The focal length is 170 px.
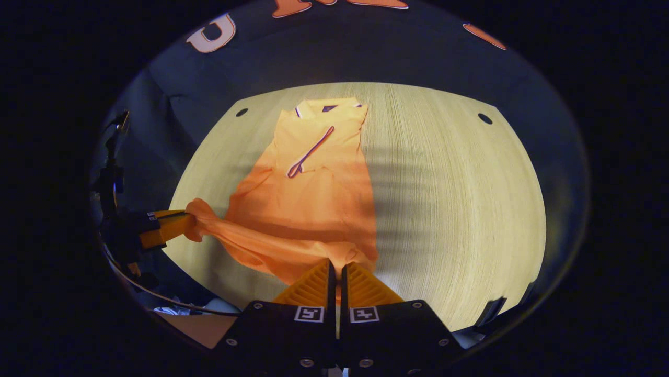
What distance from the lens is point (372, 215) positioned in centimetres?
24.3

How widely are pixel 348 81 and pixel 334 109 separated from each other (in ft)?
0.689

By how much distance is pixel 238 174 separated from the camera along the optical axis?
1.108ft

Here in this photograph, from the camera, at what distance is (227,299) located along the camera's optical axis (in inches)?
8.20

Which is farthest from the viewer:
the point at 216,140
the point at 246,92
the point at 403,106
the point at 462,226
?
the point at 246,92

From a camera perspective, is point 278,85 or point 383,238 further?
point 278,85

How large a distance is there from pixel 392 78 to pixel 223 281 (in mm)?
754

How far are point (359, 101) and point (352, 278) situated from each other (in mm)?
455

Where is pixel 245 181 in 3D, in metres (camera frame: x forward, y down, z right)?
(0.307, -0.026, -0.183)

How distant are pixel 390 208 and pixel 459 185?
140 millimetres

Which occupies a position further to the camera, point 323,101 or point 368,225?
point 323,101

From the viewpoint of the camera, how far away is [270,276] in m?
0.223

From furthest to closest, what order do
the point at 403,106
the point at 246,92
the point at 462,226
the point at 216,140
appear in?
the point at 246,92 > the point at 216,140 > the point at 403,106 > the point at 462,226

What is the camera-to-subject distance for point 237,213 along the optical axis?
277 mm

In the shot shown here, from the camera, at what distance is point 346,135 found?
0.320m

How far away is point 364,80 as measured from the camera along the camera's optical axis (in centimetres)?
44.0

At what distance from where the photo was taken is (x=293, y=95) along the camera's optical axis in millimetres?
474

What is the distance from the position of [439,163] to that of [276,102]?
1.727 ft

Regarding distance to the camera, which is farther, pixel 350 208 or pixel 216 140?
pixel 216 140

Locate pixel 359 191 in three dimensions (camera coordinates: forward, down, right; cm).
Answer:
(26.4, -0.3, 3.9)

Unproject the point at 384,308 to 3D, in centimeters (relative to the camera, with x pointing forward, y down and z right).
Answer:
(6.4, 6.7, 2.5)

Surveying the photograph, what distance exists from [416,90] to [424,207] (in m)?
0.441

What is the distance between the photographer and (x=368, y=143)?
1.023 ft
